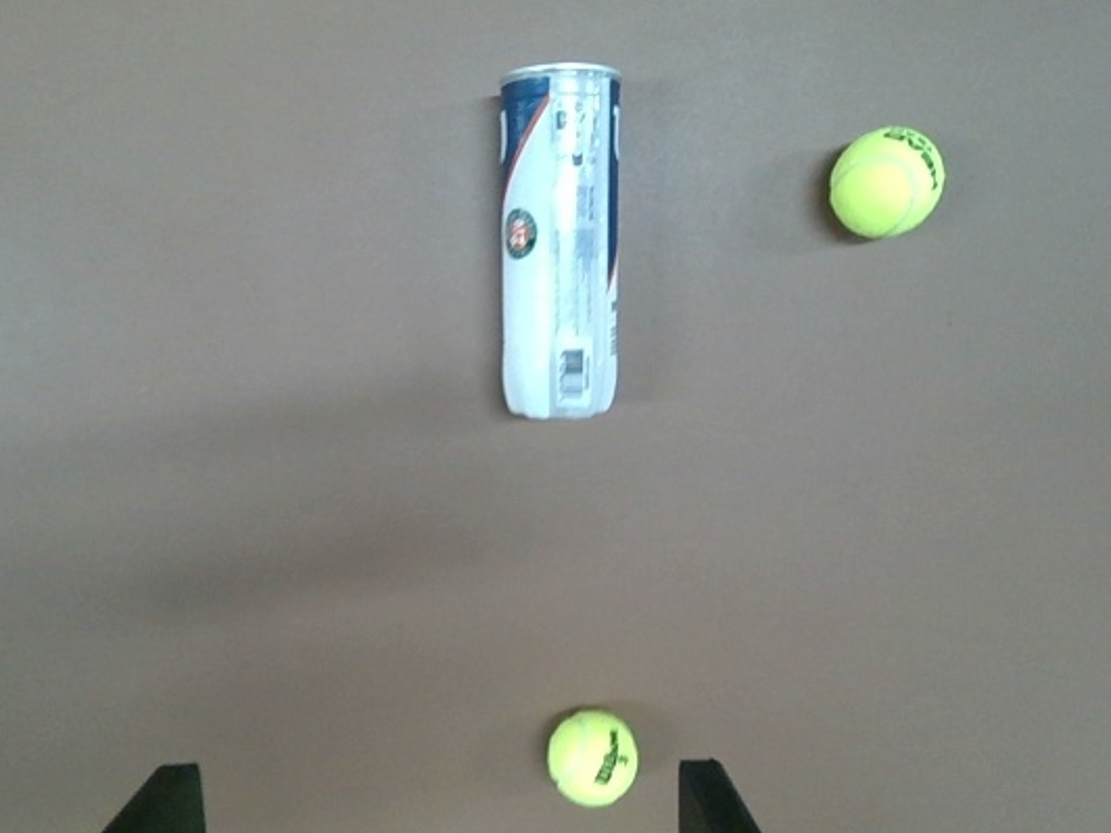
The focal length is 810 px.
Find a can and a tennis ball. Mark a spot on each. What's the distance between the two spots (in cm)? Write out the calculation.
Can: pixel (558, 109), depth ≈ 48.0 cm
Tennis ball: pixel (888, 182), depth ≈ 49.6 cm
Gap in the image plane ≈ 20.9 cm
Depth gap = 49.6 − 48.0 = 1.6 cm
Straight-line distance = √(gap in the image plane² + depth gap²) = √(20.9² + 1.6²) = 21.0 cm
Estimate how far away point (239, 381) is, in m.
0.578
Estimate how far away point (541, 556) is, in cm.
61.5
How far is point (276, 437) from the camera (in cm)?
58.9
